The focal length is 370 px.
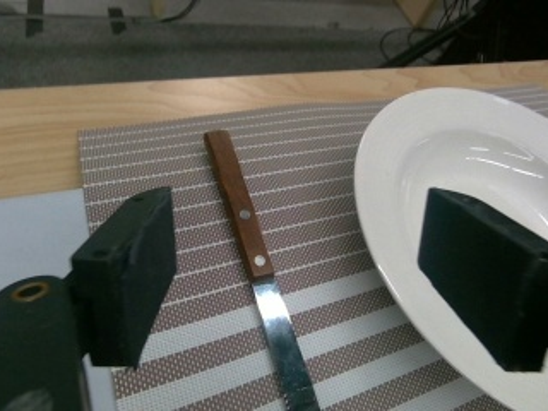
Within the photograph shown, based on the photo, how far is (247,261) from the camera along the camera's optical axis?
0.196 metres

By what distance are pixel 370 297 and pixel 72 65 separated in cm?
125.1

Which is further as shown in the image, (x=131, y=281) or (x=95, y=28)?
(x=95, y=28)

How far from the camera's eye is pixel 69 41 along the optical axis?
1183 mm

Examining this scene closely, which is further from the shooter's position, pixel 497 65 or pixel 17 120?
pixel 497 65

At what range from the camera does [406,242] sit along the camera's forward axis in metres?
0.205

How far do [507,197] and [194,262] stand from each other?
22.0 cm

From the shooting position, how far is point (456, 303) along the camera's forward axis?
0.303ft

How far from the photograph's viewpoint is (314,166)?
24.8cm

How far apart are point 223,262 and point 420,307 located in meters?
0.100

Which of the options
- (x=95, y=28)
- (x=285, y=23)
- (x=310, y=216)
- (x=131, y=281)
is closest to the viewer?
(x=131, y=281)

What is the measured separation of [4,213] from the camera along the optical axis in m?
0.183

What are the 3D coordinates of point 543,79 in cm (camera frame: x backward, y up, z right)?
(-42.2, 14.0, 30.0)

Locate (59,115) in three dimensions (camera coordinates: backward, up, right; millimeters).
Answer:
(-245, 61, -146)

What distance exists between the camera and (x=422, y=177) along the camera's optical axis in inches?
9.83

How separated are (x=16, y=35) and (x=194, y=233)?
1.339m

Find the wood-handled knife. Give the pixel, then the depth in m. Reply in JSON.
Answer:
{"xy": [250, 237], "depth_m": 0.200}

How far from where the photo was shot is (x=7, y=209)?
0.184 meters
